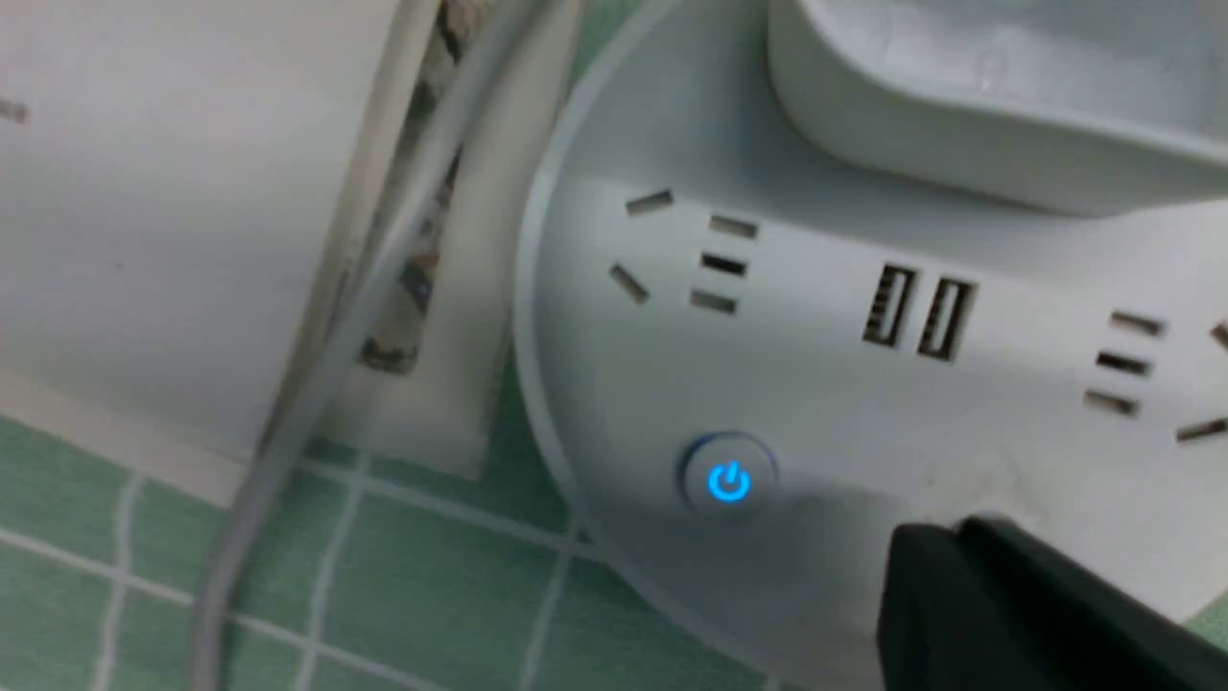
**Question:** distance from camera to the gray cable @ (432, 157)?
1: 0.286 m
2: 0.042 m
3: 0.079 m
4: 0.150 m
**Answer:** 4

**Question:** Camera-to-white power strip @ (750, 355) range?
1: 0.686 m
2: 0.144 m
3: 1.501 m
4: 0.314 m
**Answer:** 2

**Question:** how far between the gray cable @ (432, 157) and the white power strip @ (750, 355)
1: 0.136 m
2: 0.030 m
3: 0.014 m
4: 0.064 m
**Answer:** 4

